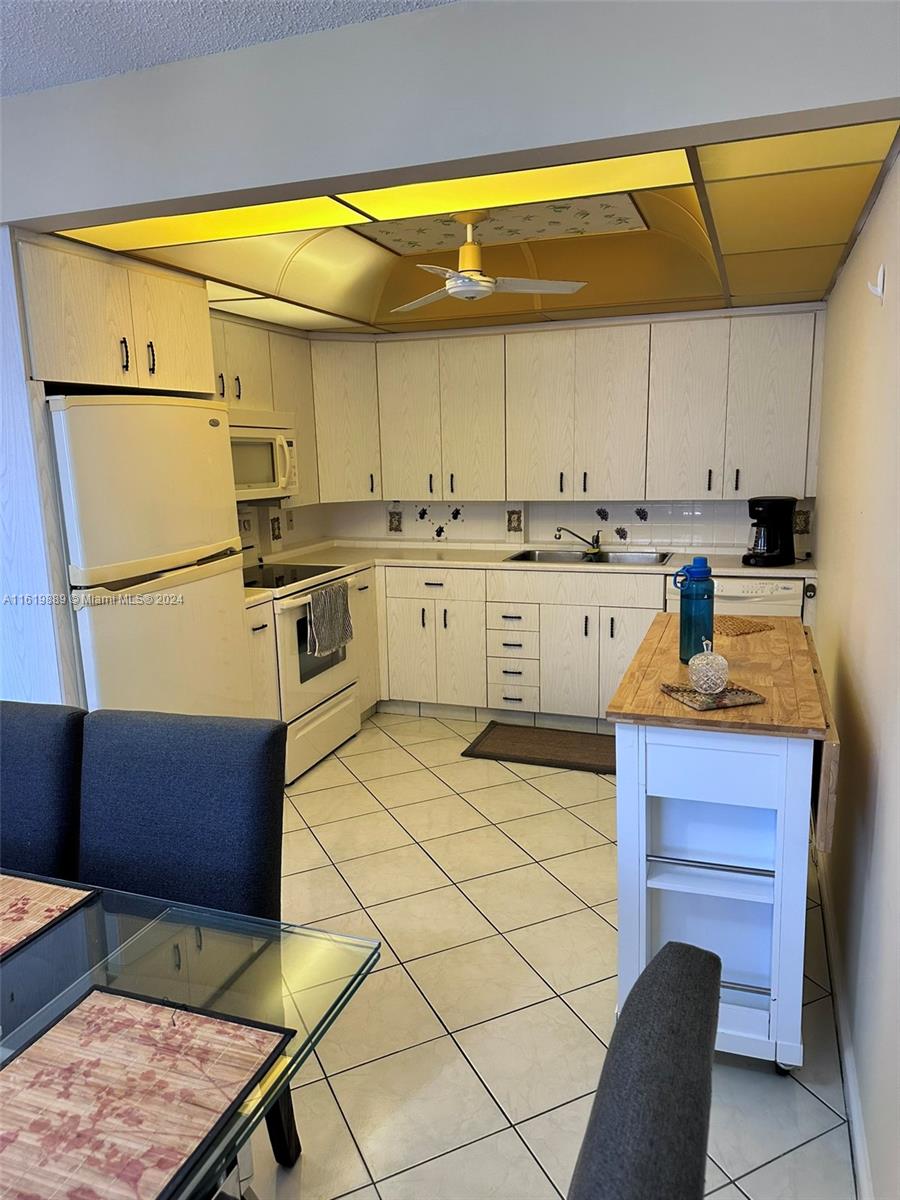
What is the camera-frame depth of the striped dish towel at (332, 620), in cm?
404.3
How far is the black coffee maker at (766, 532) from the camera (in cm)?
398.8
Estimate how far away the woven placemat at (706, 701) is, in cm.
194.1
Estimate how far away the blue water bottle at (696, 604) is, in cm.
222.7
